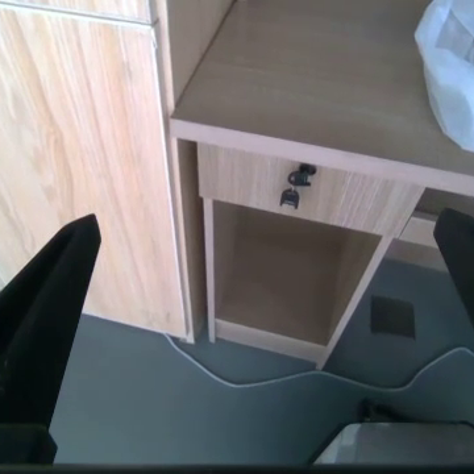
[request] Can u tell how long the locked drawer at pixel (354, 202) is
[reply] It comes to about 29.3 cm.
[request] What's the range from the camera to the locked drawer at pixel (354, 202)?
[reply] The locked drawer at pixel (354, 202) sits about 58.4 cm away.
